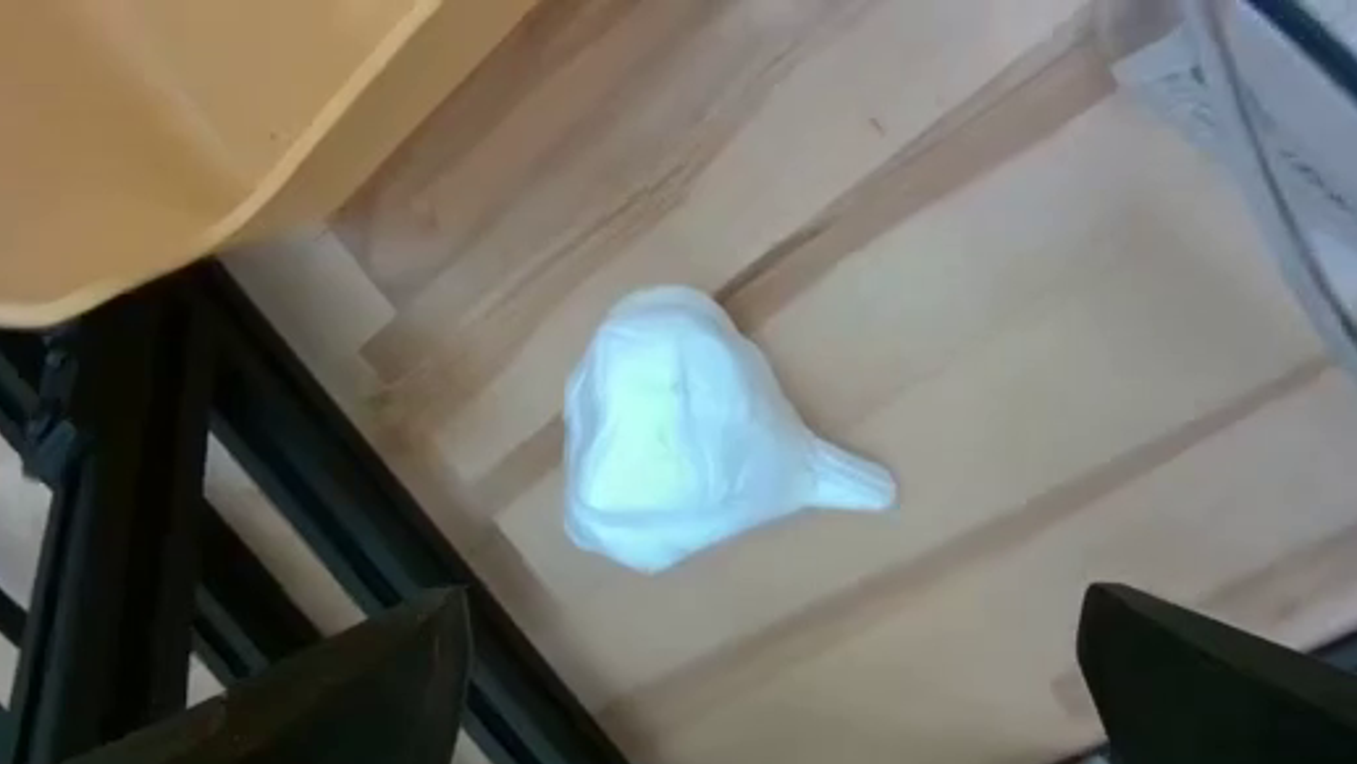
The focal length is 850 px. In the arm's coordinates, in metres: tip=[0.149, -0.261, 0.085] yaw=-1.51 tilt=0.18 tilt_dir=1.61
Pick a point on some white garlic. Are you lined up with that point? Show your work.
White garlic: pixel (688, 431)
Spot straight below the gripper: (819, 421)
Offset right in the picture ≈ -0.027 m
Offset up in the picture ≈ 0.004 m
Picture right, in the arm's axes = (cos(yaw), sin(yaw)) = (cos(-1.51), sin(-1.51)) = (0.061, -0.998)
Picture up, in the arm's axes = (-sin(yaw), cos(yaw)) = (0.998, 0.061)
Move = offset right * picture right + offset up * picture up = -0.027 * (0.061, -0.998) + 0.004 * (0.998, 0.061) = (0.002, 0.027) m
Target = tip + move = (0.149, -0.261) + (0.002, 0.027) = (0.151, -0.234) m
Distance to move = sqrt(0.002^2 + 0.027^2) = 0.027 m
Lined up (within 0.02 m)? 0.027 >= 0.02, so no
